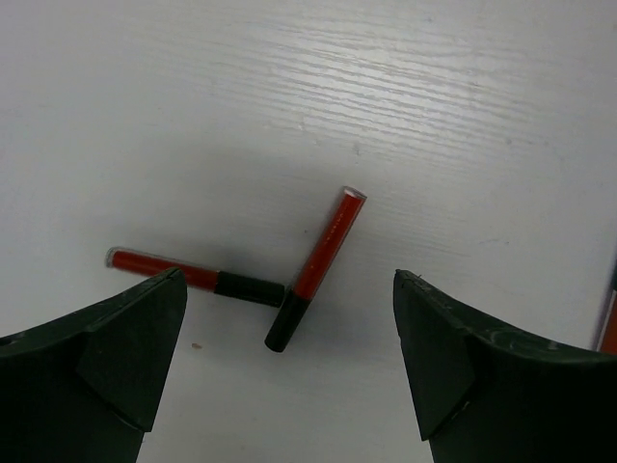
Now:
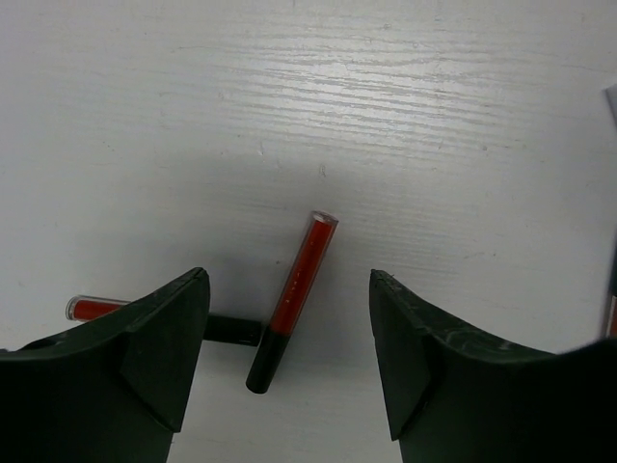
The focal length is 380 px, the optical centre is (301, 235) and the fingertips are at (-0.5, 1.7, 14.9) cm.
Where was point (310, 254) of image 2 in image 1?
[338, 225]
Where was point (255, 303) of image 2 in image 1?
[280, 266]
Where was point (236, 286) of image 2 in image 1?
[263, 250]
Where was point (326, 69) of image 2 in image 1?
[370, 54]
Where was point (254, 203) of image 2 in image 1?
[289, 173]
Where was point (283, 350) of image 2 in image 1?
[303, 314]
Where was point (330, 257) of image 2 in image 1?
[355, 230]
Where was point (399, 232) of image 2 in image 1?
[421, 214]
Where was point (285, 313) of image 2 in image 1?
[309, 279]
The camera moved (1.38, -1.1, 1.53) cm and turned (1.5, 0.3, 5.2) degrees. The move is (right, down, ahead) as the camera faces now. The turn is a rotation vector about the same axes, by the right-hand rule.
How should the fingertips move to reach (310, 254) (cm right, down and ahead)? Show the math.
Same point in image 1: (338, 225)
Lens distortion: small
With the camera's turn undone = (338, 225) rotated by (-1.5, -0.3, -5.2) degrees = (335, 232)
Shift in x = 335 - 310 = 25 px
Pixels from centre = 335 - 301 = 34 px
Depth = (focal length * move right - pixels from centre * move ahead) / shift = (380 * 1.38 - 34 * 1.53) / 25 = (524.4 - 52.02) / 25 = 472.38 / 25 = 18.9 cm
Right of the camera = (x - centre x) * depth / focal length = (310 - 301) * 18.9 / 380 = 0.4 cm
Down from the camera = (y - centre y) * depth / focal length = (254 - 235) * 18.9 / 380 = 0.9 cm
Offset = (right, down, depth) - fingertips = (0.4, 0.9, 18.9) - (-0.5, 1.7, 14.9) = (0.9, -0.8, 4.0) cm
Between the fingers? no
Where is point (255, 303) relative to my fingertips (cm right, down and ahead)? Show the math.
Same point in image 1: (280, 266)
Lens distortion: small
With the camera's turn undone = (280, 266) rotated by (-1.5, -0.3, -5.2) degrees = (281, 278)
Shift in x = 281 - 255 = 26 px
Pixels from centre = 281 - 301 = -20 px
Depth = (focal length * move right - pixels from centre * move ahead) / shift = (380 * 1.38 - (-20) * 1.53) / 26 = (524.4 - (-30.6)) / 26 = 555 / 26 = 21.3 cm
Right of the camera = (x - centre x) * depth / focal length = (255 - 301) * 21.3 / 380 = -2.6 cm
Down from the camera = (y - centre y) * depth / focal length = (303 - 235) * 21.3 / 380 = 3.8 cm
Offset = (right, down, depth) - fingertips = (-2.6, 3.8, 21.3) - (-0.5, 1.7, 14.9) = (-2.1, 2.1, 6.4) cm
Between the fingers? no
